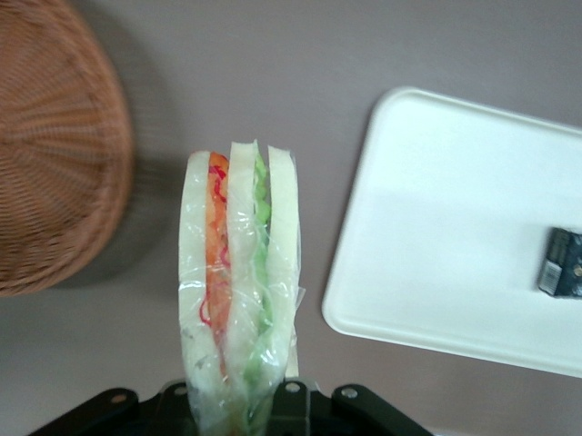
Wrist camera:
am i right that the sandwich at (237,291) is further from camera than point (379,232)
Nope.
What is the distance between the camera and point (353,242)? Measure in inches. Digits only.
14.8
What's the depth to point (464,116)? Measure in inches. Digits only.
13.6
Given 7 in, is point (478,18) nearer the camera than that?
Nope.
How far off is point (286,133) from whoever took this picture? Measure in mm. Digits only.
349
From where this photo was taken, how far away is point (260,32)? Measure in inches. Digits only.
12.8
